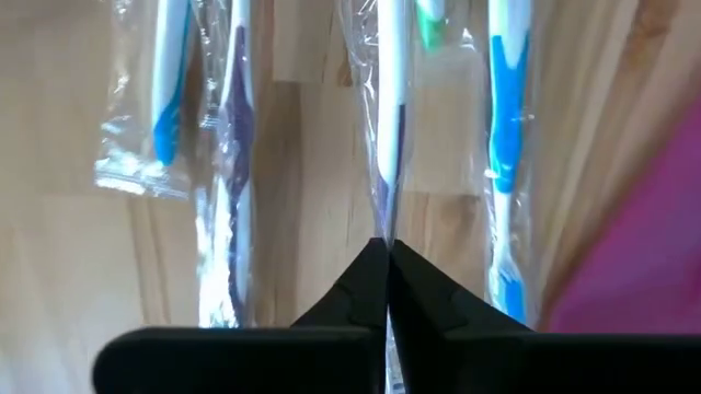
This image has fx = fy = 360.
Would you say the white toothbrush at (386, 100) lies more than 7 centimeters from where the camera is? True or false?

True.

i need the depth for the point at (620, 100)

5.5 inches.

